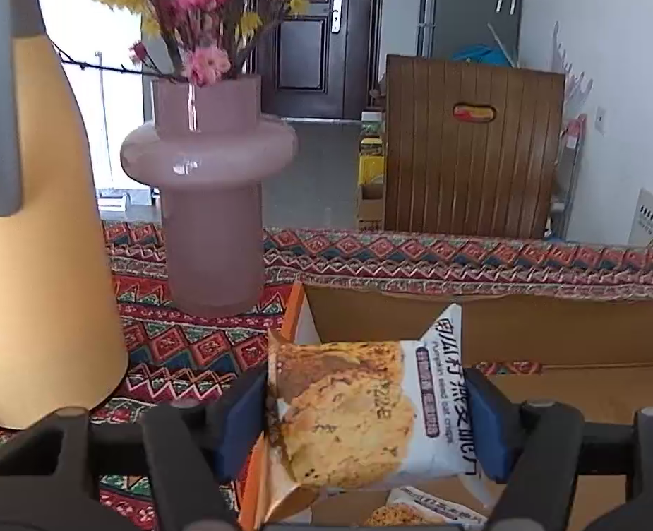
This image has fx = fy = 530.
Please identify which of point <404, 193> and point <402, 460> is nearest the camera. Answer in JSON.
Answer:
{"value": "point <402, 460>"}
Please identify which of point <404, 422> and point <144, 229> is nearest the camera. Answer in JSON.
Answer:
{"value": "point <404, 422>"}
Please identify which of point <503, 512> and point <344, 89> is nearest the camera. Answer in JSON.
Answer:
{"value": "point <503, 512>"}
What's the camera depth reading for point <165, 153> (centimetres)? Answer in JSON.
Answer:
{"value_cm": 38.7}
